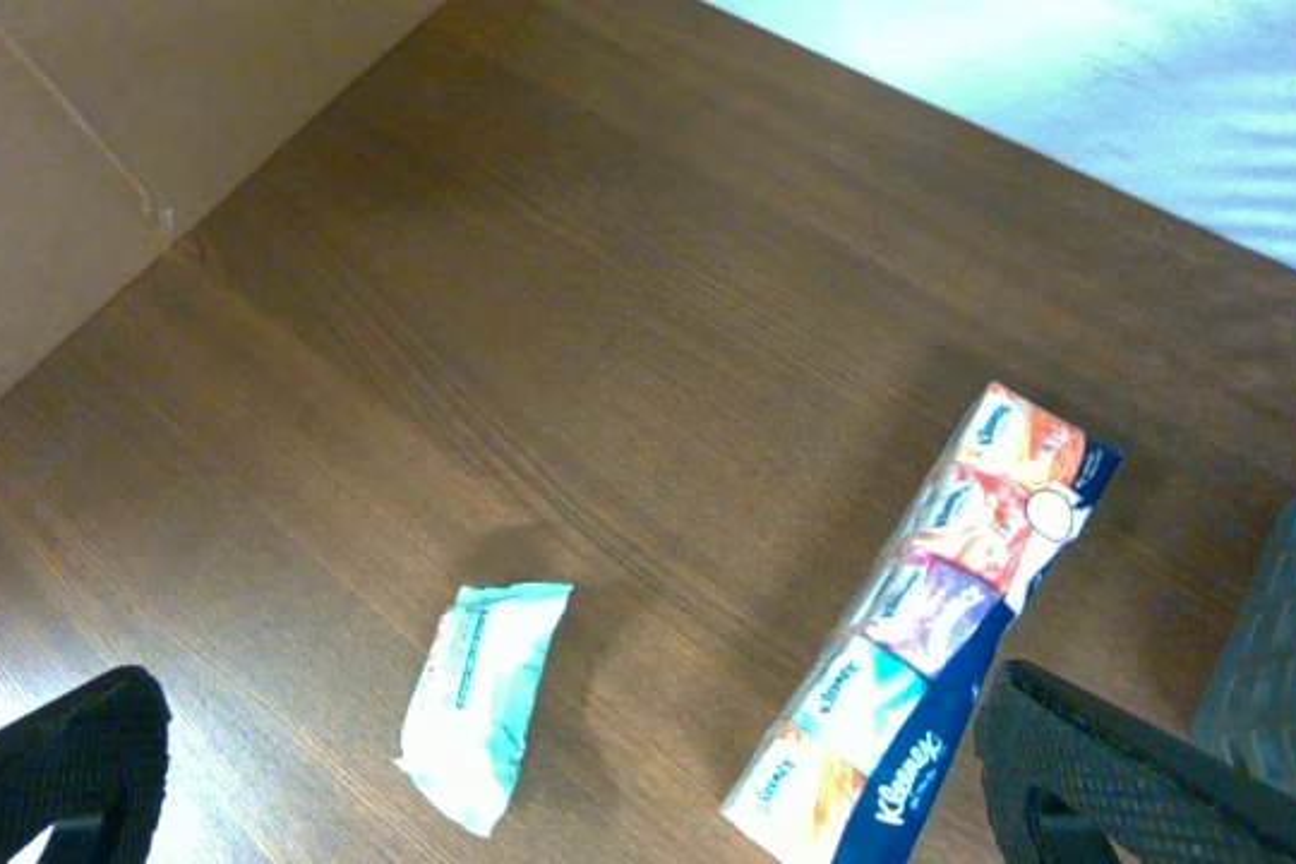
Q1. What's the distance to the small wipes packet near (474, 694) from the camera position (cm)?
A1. 39 centimetres

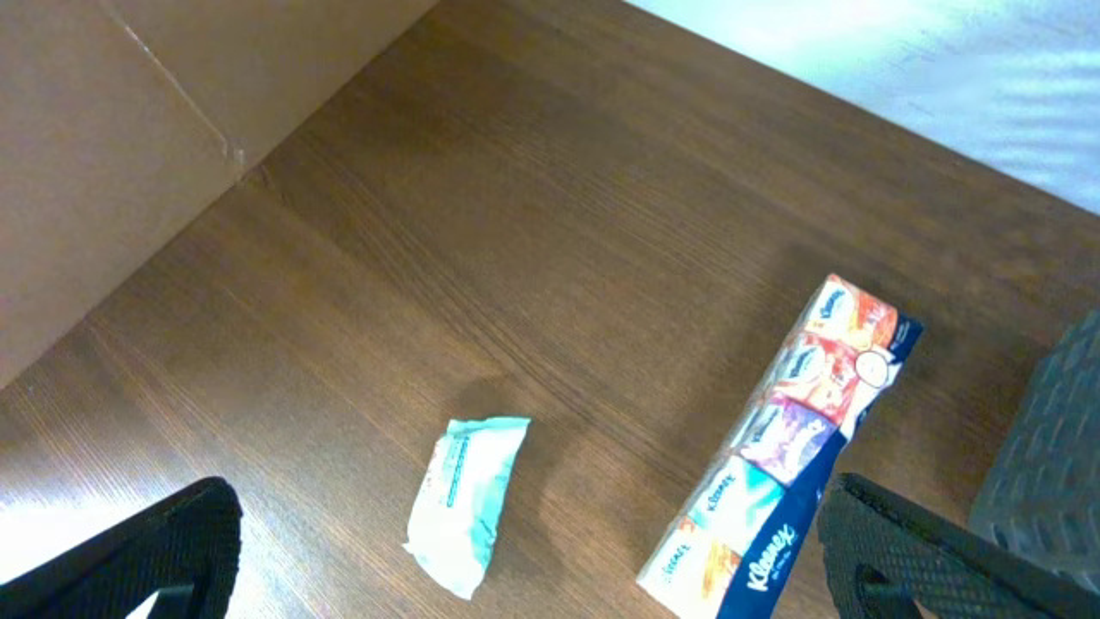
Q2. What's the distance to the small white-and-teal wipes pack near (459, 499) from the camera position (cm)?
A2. 39 centimetres

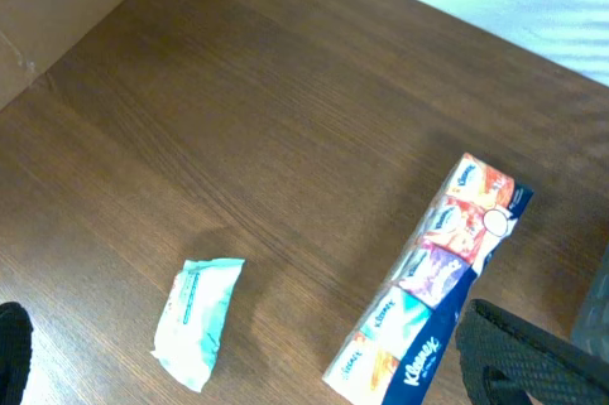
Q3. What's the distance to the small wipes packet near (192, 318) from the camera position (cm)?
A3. 39 centimetres

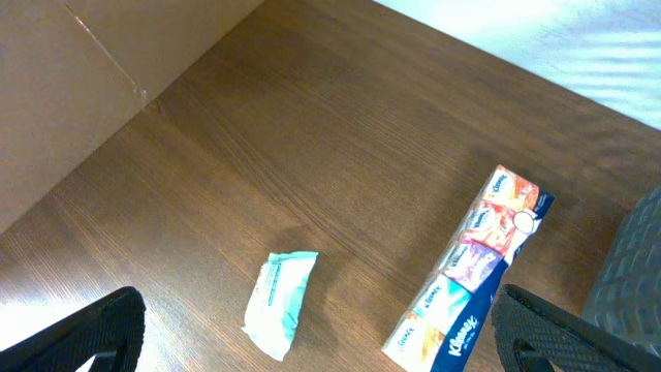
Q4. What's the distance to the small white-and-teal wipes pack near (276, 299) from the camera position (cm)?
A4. 39 centimetres

